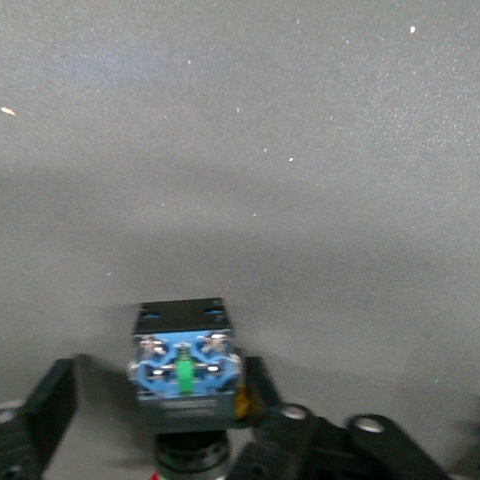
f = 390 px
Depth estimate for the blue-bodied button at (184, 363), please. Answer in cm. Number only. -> 13.1
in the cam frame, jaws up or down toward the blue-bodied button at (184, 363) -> up
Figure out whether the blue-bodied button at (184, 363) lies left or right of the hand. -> right
